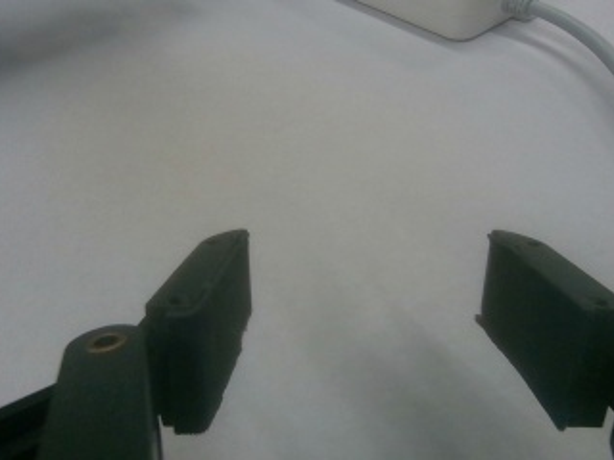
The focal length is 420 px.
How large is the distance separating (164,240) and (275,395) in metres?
0.084

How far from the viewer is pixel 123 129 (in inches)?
9.36

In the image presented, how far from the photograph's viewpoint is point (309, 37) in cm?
26.9

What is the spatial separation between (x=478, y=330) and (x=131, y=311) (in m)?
0.127

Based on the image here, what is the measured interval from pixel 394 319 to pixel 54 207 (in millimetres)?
167

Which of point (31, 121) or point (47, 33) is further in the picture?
point (47, 33)

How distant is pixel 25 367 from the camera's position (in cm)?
15.3

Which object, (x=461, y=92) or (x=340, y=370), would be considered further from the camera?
(x=461, y=92)

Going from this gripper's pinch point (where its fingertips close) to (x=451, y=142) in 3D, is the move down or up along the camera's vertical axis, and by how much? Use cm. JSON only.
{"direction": "up", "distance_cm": 4.8}

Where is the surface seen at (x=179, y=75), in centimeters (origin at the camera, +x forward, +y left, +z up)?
(26.5, 7.9, 9.6)

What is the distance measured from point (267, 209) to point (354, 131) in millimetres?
63

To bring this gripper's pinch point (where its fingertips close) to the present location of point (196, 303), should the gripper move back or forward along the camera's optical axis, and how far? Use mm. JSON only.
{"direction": "back", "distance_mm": 43}

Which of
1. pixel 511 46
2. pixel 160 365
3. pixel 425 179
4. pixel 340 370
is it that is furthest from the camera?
pixel 511 46

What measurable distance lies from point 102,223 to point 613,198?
221 millimetres

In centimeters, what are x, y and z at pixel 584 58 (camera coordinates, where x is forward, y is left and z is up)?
(22.5, -15.6, 9.7)

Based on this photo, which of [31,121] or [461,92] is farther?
[31,121]

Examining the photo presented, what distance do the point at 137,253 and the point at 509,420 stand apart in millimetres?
151

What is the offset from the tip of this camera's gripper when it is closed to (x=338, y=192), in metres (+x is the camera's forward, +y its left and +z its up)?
(0.074, 0.001, 0.023)

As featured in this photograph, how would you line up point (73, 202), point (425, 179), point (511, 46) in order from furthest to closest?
point (511, 46)
point (73, 202)
point (425, 179)

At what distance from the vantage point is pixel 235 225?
181 mm

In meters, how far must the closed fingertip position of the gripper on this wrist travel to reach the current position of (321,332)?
0.046

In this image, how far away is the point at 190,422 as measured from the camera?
2.81 inches

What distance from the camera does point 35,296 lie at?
172 millimetres

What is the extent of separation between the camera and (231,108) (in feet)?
0.772

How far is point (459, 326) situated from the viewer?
14.0cm

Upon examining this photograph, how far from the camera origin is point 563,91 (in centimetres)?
20.8

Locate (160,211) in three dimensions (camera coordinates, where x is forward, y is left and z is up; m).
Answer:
(0.193, 0.066, 0.008)
